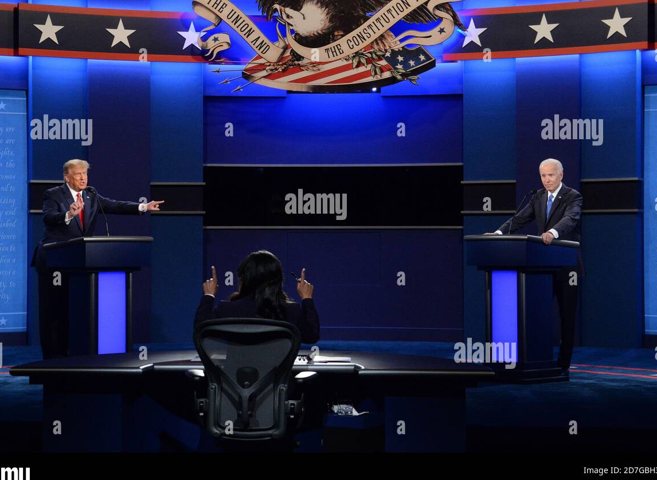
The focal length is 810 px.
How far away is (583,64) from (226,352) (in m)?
5.89

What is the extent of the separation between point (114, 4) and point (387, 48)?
2728 mm

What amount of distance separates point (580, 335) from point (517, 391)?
2.88 m

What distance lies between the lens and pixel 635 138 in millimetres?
7618

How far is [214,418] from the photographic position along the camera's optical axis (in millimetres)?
3073

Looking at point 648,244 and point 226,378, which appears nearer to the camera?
point 226,378

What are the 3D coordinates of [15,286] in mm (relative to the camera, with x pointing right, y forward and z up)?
(-3034, 7775, -452)

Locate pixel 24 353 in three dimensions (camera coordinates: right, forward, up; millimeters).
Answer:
(-2705, 7149, -1007)

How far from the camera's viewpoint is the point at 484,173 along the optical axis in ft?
25.9

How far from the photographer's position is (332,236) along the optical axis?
8.23 meters

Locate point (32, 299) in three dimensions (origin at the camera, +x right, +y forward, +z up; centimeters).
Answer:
(-284, 772, -57)

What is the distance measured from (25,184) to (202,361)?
5.39 m

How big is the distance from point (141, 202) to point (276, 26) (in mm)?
2203

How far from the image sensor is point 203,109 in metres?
8.14

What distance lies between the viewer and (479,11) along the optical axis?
7.88 m

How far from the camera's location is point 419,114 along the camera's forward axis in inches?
322

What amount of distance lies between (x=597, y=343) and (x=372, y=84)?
331 centimetres

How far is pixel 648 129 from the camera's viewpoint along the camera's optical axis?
7729 millimetres

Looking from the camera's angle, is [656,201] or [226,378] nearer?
[226,378]

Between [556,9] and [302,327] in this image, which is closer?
[302,327]

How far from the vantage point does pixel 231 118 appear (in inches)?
323
